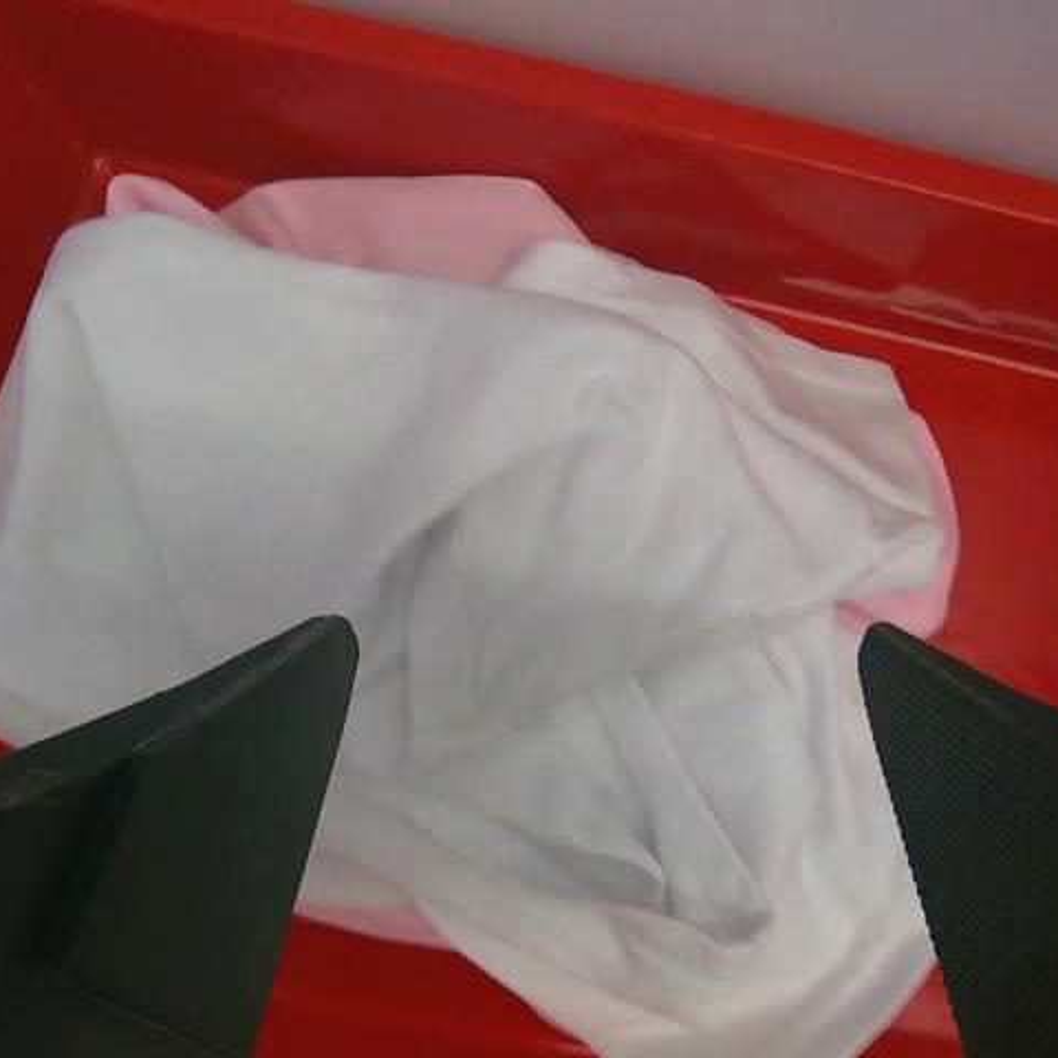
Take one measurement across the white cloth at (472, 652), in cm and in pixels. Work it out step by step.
Actual size ≈ 19.6 cm
Edges: (363, 907), (639, 267)
Size in the image = √((639 − 363)² + (907 − 267)²) = 697 px
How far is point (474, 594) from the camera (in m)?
0.207
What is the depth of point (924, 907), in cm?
11.9
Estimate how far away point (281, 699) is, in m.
0.120
